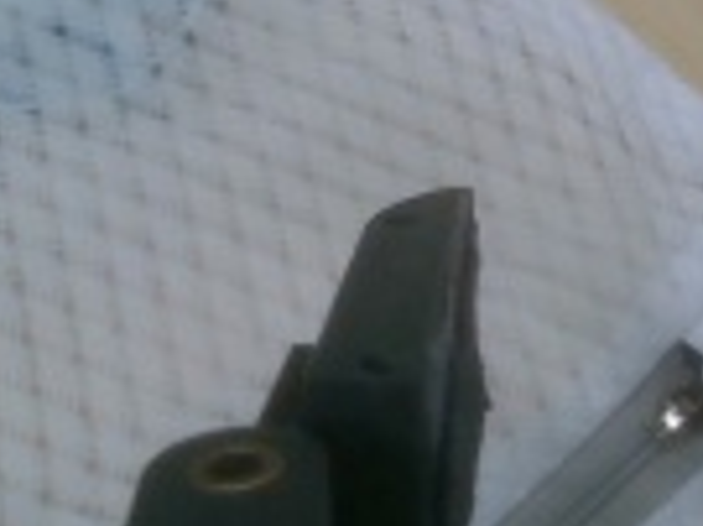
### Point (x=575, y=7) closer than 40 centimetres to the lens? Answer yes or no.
yes

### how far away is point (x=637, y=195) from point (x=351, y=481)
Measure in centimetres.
11.3

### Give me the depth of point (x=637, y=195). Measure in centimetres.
17.7

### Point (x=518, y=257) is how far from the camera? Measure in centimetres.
17.5

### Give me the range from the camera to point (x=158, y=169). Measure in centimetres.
18.9

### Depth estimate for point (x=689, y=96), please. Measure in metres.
0.181

